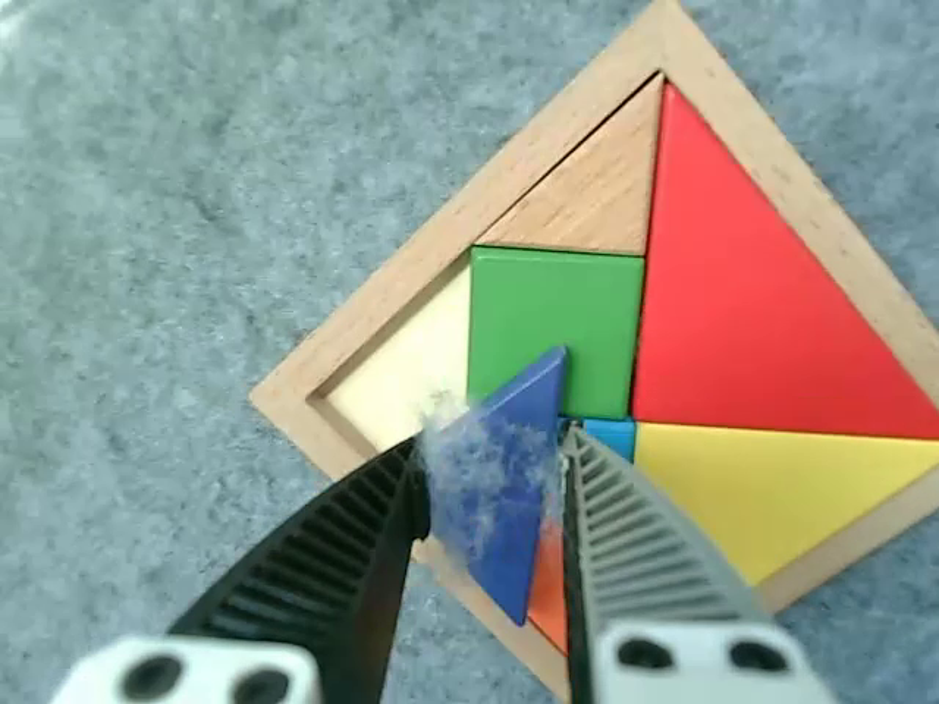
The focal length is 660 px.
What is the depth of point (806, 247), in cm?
13.0
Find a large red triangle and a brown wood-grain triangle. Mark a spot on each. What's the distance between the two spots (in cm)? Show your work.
Large red triangle: at (748, 294), depth ≈ 13.3 cm
Brown wood-grain triangle: at (594, 192), depth ≈ 13.0 cm
Difference across the image ≈ 3.7 cm
Depth difference = 13.3 - 13.0 = 0.3 cm
Distance = sqrt(difference across the image^2 + depth difference^2) = sqrt(3.7^2 + 0.3^2) = 3.7 cm
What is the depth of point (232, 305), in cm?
15.3
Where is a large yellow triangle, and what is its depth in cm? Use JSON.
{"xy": [763, 492], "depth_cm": 14.5}
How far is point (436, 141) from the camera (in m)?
0.14
